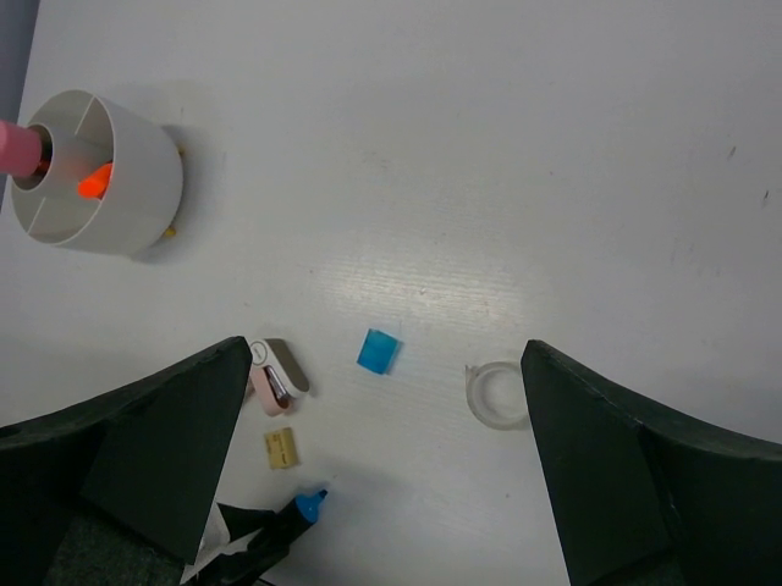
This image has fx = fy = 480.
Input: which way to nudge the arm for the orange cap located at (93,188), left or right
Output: left
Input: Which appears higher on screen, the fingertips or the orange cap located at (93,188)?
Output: the orange cap located at (93,188)
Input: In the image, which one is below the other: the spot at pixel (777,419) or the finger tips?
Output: the spot at pixel (777,419)
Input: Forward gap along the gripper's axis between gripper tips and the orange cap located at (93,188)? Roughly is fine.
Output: 10 inches
